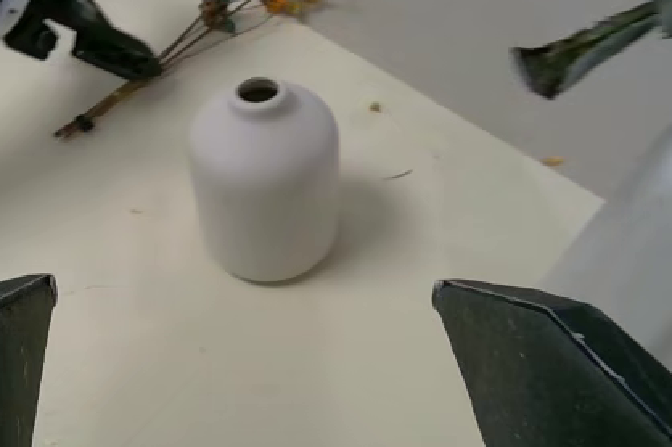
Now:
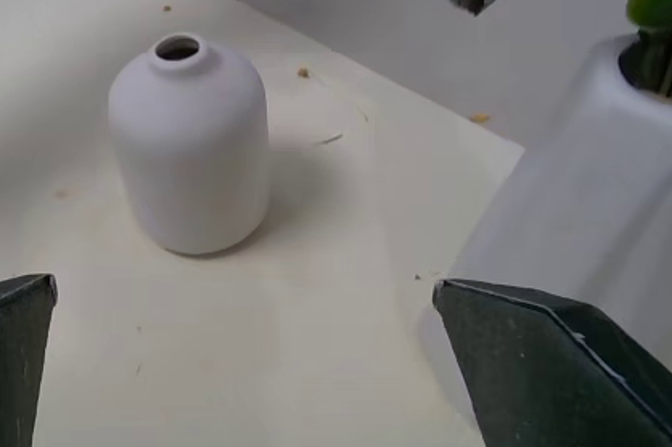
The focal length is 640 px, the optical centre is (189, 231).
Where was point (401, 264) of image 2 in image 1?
hidden
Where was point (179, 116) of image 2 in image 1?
[255, 154]
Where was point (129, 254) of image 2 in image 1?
[197, 277]
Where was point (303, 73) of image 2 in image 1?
[375, 107]
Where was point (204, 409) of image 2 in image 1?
[261, 433]
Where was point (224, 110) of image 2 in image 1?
[298, 150]
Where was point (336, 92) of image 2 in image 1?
[409, 128]
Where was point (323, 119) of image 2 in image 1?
[394, 155]
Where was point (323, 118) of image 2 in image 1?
[394, 153]
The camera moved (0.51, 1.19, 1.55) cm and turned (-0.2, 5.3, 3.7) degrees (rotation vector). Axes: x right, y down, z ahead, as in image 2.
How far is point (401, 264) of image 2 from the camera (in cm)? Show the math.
Same point in image 1: hidden, so can't triangulate
Depth by eye: about 30.9 cm
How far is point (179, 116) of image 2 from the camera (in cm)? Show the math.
Same point in image 1: (255, 154)
Lens distortion: small
With the camera's turn undone = (255, 154) rotated by (0.2, -5.3, -3.7) degrees = (190, 150)
Disparity in y = 150 - 116 = 34 px
Pixels from centre = 150 - 231 = -81 px
Depth = (focal length * move down - pixels from centre * move ahead) / disparity = (640 * 1.19 - (-81) * 1.55) / 34 = (761.6 - (-125.55)) / 34 = 887.15 / 34 = 26.1 cm
